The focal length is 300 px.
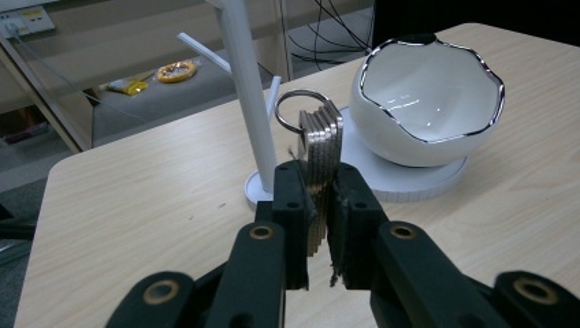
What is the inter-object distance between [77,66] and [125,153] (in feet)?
4.244

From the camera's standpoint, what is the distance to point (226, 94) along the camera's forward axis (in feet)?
6.247

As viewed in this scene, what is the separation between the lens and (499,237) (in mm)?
250

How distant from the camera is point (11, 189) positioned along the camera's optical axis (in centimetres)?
143.6

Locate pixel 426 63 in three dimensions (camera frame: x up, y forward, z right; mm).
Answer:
(110, 321, 147)

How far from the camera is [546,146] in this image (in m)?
0.323

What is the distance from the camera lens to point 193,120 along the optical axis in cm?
44.9

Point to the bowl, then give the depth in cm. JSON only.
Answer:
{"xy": [428, 103], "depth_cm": 32.4}

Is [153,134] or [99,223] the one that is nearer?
[99,223]

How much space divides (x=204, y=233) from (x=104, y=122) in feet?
6.227

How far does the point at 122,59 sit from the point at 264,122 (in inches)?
58.78

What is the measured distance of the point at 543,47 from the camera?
50.3 centimetres

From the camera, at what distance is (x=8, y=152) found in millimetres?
1698

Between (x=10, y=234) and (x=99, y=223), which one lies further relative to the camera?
(x=10, y=234)

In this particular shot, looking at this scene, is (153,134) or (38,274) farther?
(153,134)

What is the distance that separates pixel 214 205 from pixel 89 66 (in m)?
1.460

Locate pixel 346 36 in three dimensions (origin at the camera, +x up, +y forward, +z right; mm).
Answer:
(959, 2213, 423)

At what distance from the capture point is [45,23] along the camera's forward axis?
3.965ft
